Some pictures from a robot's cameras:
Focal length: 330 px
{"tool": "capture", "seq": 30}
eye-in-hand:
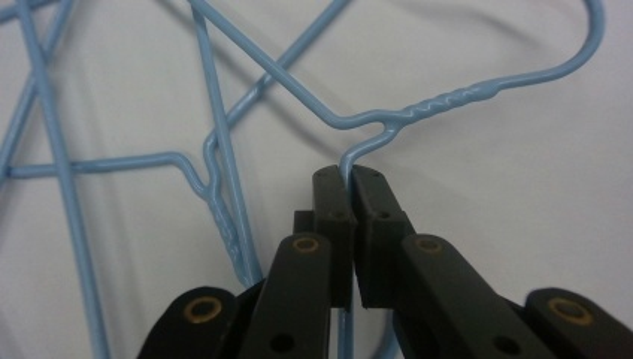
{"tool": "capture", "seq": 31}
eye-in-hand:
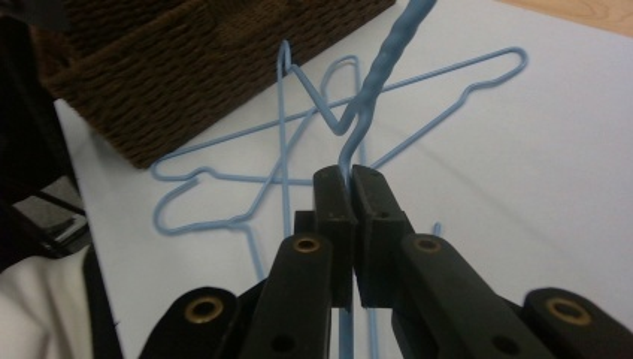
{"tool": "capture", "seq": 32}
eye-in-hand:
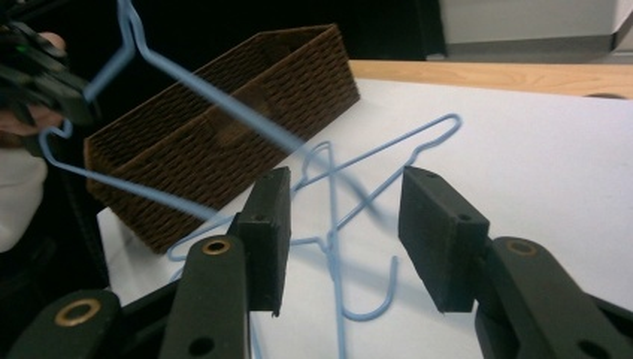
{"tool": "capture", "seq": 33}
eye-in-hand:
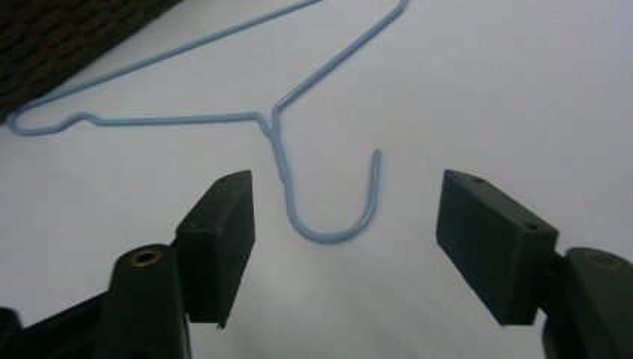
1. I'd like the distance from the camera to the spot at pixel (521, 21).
~0.217 m
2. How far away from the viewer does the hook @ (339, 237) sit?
~0.169 m
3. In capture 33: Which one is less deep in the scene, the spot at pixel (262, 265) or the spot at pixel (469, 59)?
The spot at pixel (262, 265)
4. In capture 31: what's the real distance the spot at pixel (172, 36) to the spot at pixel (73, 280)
~0.274 m
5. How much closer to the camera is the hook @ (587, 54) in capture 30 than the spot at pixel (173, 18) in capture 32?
0.838 m
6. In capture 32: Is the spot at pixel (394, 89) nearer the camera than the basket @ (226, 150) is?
No
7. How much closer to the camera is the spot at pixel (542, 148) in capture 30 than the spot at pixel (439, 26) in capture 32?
1.645 m
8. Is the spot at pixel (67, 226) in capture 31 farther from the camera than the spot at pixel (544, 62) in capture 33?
Yes
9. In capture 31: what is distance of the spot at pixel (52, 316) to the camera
~0.309 m
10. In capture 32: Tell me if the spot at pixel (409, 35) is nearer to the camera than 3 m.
Yes
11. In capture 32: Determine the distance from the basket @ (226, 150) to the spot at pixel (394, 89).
~0.270 m
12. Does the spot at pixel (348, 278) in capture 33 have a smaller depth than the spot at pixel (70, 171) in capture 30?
No
